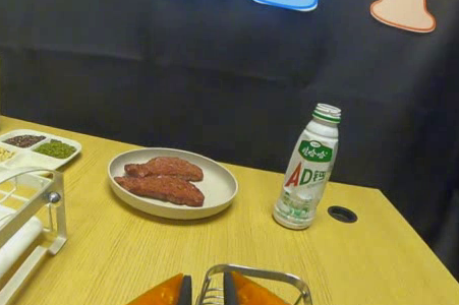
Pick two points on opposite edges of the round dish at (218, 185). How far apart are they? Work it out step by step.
Physical size ≈ 20.6 cm
Opposite edges: (108, 171), (234, 196)
Size in the image = sqrt((234 - 108)^2 + (196 - 171)^2) = 128 px
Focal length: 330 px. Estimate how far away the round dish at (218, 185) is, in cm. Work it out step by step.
Depth = focal length * physical size / size in the image = 330 * 20.6 / 128 = 53.1 cm
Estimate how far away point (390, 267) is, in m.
0.375
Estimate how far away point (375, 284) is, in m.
0.338
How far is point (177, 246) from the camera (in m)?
0.373
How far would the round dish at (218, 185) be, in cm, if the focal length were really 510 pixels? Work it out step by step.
Depth = focal length * physical size / size in the image = 510 * 20.6 / 128 = 82.1 cm
